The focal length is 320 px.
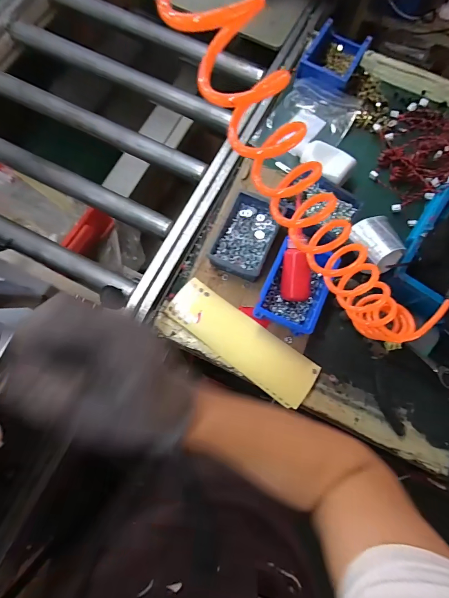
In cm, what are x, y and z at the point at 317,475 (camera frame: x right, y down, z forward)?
(8.1, 15.3, 27.8)

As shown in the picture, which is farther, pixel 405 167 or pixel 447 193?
pixel 405 167

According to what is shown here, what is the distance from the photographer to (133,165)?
2.928 ft

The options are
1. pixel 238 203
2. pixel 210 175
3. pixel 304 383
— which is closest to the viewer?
pixel 304 383

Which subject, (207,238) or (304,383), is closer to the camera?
(304,383)

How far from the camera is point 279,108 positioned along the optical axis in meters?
0.684

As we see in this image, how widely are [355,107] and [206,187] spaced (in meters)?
0.351

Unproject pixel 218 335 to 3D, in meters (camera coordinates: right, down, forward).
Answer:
(-0.011, 0.063, 0.542)

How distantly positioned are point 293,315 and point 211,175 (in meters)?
0.329

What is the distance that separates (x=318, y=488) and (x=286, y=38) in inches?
36.32

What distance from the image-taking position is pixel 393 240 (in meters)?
0.508

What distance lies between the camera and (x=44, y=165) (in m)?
0.671

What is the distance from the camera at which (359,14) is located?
135.4 cm

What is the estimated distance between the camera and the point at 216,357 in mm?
538

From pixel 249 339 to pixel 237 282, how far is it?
0.107 m

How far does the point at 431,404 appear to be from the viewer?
0.529 meters

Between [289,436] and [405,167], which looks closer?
[289,436]

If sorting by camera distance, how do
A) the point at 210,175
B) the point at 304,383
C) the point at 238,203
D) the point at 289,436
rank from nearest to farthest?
1. the point at 289,436
2. the point at 304,383
3. the point at 238,203
4. the point at 210,175

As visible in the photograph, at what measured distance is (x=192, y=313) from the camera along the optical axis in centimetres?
54.7

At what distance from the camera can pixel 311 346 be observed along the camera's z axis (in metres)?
0.556

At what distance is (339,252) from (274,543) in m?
0.376

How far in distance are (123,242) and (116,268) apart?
8.3cm

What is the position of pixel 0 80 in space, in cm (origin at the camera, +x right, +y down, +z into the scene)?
(-48.3, -47.2, 69.2)
